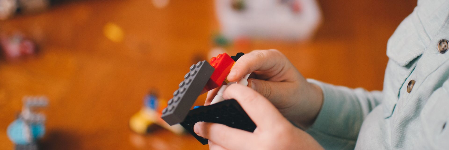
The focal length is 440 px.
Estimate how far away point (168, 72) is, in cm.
57.5
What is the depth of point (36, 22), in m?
0.654
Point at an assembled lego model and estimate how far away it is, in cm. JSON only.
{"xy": [213, 111], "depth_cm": 26.2}
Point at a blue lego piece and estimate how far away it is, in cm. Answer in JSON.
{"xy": [23, 133], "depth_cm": 44.4}
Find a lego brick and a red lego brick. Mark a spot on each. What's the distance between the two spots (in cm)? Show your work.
Lego brick: pixel (219, 116), depth ≈ 26.5 cm
Red lego brick: pixel (219, 70), depth ≈ 27.6 cm
Difference in the image plane ≈ 2.8 cm
Depth difference = 27.6 - 26.5 = 1.1 cm
Straight-line distance = sqrt(difference in the image plane^2 + depth difference^2) = sqrt(2.8^2 + 1.1^2) = 3.0 cm
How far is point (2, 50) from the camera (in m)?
0.583
